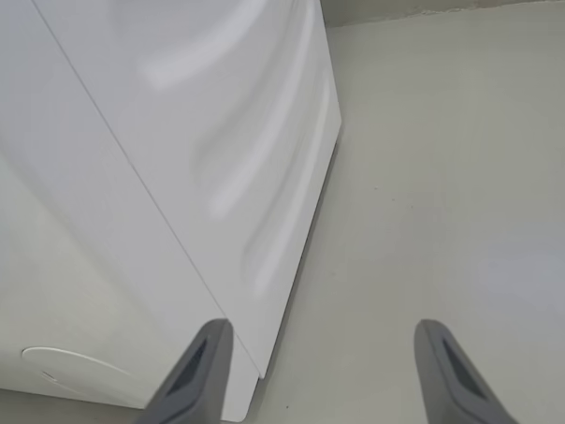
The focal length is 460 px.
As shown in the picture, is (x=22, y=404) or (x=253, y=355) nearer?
(x=253, y=355)

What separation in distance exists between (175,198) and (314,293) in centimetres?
22.2

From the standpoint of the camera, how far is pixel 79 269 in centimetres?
21.7

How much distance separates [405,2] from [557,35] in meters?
0.246

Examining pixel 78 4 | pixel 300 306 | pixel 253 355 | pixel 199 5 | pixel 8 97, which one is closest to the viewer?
pixel 8 97

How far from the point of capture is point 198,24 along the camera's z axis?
0.957ft

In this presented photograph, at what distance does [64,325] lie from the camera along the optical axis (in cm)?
27.5

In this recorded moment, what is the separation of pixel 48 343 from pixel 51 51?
20.1 centimetres

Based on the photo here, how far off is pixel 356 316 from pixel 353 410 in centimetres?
8.9

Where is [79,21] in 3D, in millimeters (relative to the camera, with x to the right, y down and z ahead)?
(-84, -79, 204)

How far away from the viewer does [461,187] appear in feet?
1.631

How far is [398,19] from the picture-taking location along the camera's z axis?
32.23 inches

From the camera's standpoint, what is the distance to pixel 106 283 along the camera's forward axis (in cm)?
22.3

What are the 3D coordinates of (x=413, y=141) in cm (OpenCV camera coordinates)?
(16.3, -8.6, 57.5)

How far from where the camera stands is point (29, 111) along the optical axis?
0.593 ft

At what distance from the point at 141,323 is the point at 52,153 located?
0.337 feet

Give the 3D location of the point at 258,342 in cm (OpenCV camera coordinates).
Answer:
(-1.9, 10.7, 37.4)

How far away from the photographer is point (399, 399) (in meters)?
0.346

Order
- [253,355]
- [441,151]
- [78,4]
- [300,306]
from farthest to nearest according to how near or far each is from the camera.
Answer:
[441,151]
[300,306]
[253,355]
[78,4]

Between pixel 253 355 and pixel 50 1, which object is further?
pixel 253 355

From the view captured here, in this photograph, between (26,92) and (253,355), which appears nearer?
(26,92)

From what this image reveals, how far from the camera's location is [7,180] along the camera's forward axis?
179 millimetres
